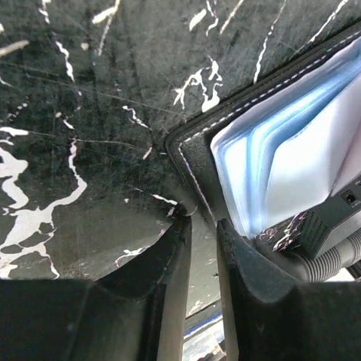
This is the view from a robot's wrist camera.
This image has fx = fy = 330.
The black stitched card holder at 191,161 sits 4.6 centimeters from the gripper's fingertips.
